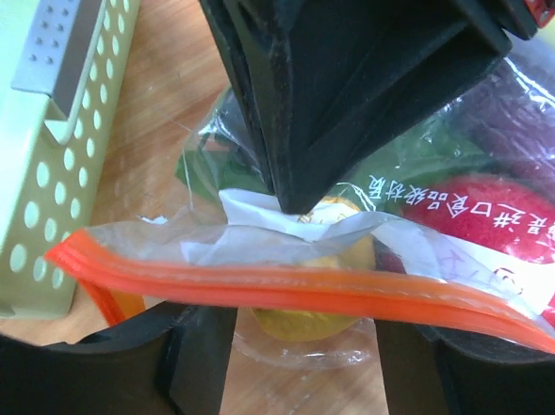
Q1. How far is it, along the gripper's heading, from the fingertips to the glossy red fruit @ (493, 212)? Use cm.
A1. 1.0

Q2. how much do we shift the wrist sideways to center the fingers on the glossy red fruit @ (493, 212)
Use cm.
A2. 6.8 to the right

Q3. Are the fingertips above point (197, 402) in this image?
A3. yes

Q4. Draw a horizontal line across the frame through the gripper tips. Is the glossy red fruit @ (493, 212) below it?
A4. no

